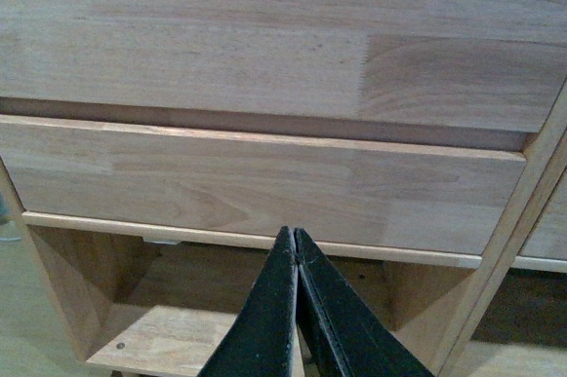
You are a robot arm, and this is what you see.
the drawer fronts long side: 536 millimeters.
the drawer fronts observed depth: 409 millimeters.
